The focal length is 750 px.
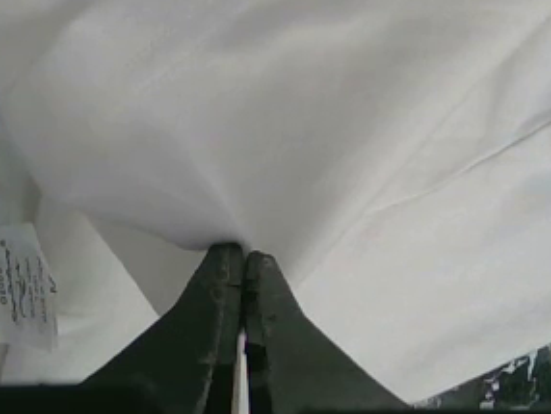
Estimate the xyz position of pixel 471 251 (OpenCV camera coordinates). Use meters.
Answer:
(0.065, 0.015, 0.254)

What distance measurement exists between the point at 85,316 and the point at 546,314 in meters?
0.178

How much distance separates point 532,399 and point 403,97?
0.638ft

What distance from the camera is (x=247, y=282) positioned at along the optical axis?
0.124m

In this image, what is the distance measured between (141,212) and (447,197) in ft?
0.379

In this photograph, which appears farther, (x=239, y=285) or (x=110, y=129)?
(x=110, y=129)

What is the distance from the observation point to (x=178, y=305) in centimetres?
11.0

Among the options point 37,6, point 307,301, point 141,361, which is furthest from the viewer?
point 307,301

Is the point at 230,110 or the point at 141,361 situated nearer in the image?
the point at 141,361

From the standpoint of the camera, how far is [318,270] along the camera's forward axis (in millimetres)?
229

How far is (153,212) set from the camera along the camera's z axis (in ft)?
0.517

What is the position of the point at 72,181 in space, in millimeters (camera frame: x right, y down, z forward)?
(-44, -6, 162)

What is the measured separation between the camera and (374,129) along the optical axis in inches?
6.99

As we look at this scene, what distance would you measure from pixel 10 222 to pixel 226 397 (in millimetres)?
123

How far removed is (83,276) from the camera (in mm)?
193

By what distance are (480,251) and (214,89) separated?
130 mm

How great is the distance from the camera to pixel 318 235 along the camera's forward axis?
17.2 centimetres

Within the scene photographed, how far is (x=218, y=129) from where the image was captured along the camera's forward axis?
16.4cm

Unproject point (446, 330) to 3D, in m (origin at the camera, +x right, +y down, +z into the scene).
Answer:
(0.059, 0.043, 0.266)

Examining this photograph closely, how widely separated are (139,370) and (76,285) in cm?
11.4

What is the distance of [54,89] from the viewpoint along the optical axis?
0.156m

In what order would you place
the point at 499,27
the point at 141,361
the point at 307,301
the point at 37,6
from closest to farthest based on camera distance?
1. the point at 141,361
2. the point at 37,6
3. the point at 499,27
4. the point at 307,301

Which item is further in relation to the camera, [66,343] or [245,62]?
[66,343]
